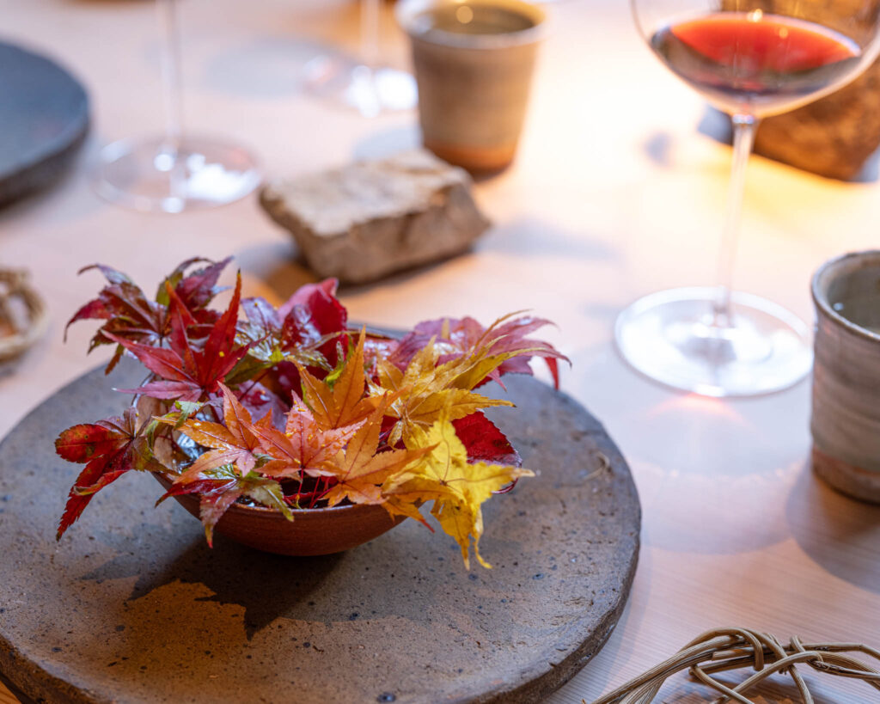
Q1. From the camera's point of view, is the brown glazed bowl at (297, 529) or the wine glass foot at (712, 347) farther away? Answer in a sentence.
A1. Between the wine glass foot at (712, 347) and the brown glazed bowl at (297, 529), the one lying at greater depth is the wine glass foot.

Q2. In terms of distance from the camera, does the glass stem in background at (733, 215) exceed the arrangement of maple leaves? (yes/no)
A2. yes

Q3. I'd like the distance from the camera to the spot at pixel (561, 208). Answer in a sentence.
A3. In camera coordinates, the spot at pixel (561, 208) has a depth of 0.810 meters.

Q4. which one is more distant the spot at pixel (878, 117) or the spot at pixel (791, 413)
Answer in a sentence.
A4. In terms of distance to the camera, between the spot at pixel (878, 117) and the spot at pixel (791, 413) the larger belongs to the spot at pixel (878, 117).

Q5. Distance from the glass stem in background at (733, 215) to the brown glazed bowl at (297, 529)? Answer in a sentence.
A5. Between the brown glazed bowl at (297, 529) and the glass stem in background at (733, 215), the distance is 0.282 meters.

Q6. how far away is the spot at pixel (715, 121) from the camera in this shot
Answer in a sentence.
A6. From where the picture was taken, the spot at pixel (715, 121) is about 0.894 meters away.

